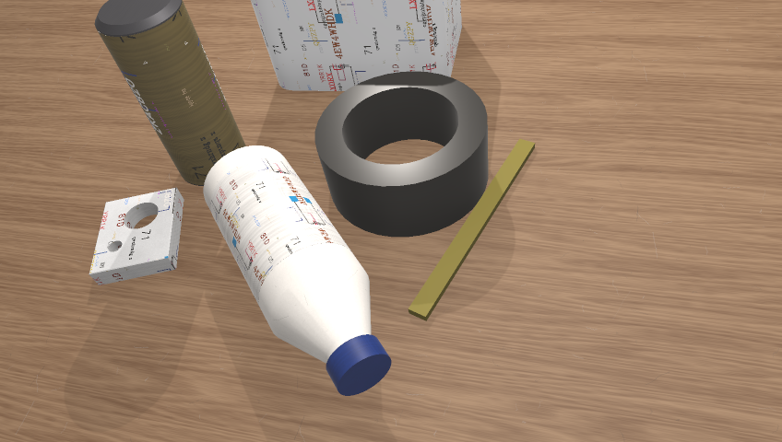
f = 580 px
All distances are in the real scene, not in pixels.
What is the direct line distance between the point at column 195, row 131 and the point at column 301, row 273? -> 16 cm.
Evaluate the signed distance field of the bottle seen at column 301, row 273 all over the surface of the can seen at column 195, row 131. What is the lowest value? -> 4 cm.
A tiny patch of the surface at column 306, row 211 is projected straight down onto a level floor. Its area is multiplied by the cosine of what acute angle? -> 38 deg.
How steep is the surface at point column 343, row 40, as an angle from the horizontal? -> 90 deg.
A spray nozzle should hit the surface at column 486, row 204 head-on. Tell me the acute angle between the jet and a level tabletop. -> 90 deg.
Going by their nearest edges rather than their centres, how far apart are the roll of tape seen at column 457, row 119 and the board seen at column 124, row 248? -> 11 cm.
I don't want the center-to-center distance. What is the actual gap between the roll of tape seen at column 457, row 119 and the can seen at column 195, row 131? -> 7 cm.
